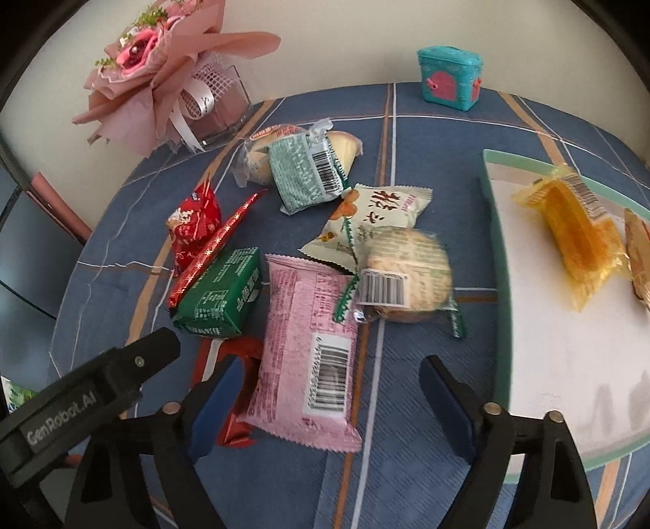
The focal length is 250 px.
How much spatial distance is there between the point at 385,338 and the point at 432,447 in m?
0.072

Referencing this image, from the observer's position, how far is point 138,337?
18.9cm

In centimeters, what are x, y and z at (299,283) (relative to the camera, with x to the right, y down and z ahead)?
(-1.5, -0.1, 13.1)

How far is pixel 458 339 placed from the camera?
5.21 inches

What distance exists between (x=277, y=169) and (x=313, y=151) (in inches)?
1.29

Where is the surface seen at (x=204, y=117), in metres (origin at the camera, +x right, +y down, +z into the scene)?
(-0.200, -0.272, 0.298)

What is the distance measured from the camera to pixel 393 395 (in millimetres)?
128

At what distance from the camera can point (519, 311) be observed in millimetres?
125

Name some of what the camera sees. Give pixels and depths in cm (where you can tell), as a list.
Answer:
- green-rimmed white tray (497, 243): 13.7 cm
- orange pastry (576, 236)
- glass vase (231, 107)
- white packet (377, 215): 16.2 cm
- green packet (219, 296): 13.4 cm
- pink packet (308, 349): 11.1 cm

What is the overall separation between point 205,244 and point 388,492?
0.215 metres

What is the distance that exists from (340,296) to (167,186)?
0.365 m

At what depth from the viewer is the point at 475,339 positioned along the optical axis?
12.9 centimetres

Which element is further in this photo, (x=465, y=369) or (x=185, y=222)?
(x=185, y=222)

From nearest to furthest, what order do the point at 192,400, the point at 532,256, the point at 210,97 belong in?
1. the point at 192,400
2. the point at 532,256
3. the point at 210,97

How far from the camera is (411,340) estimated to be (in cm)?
14.0

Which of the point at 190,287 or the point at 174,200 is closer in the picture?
the point at 190,287

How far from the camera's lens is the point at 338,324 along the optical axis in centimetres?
11.6

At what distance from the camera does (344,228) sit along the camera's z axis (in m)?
0.164
